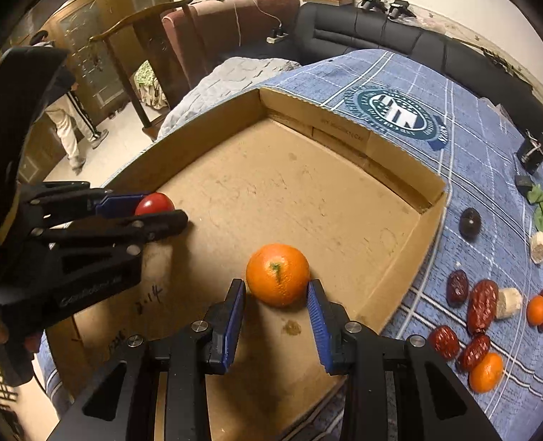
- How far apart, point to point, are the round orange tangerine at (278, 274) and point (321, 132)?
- Around 141 mm.
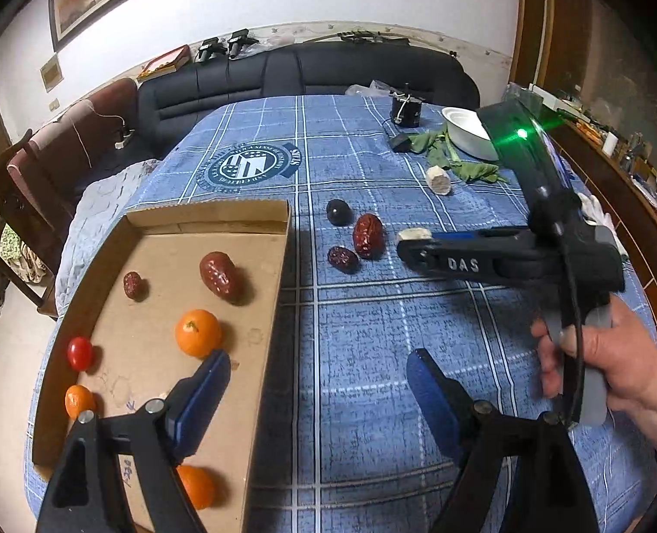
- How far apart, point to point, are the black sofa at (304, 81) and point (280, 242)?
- Around 1132 mm.
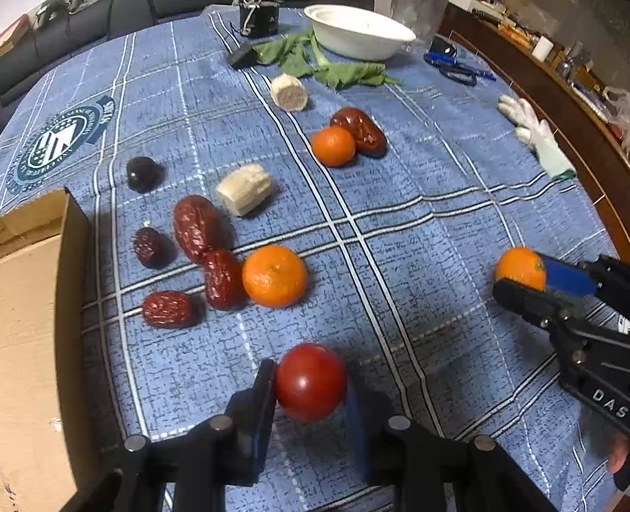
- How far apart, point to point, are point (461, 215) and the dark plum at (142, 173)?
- Around 238 mm.
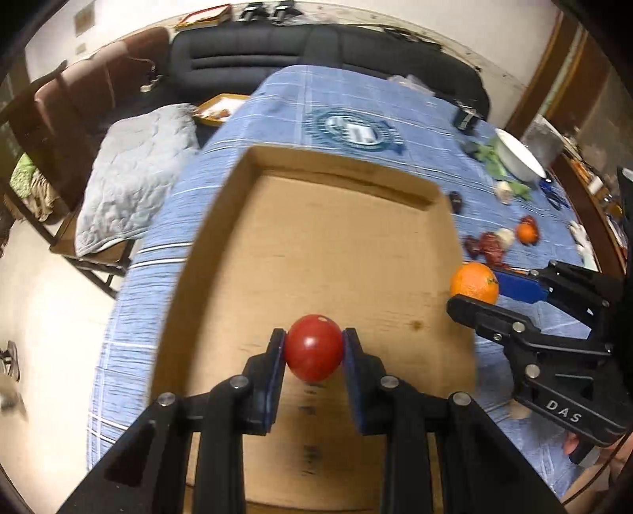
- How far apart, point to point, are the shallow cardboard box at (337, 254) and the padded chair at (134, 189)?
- Around 532 mm.
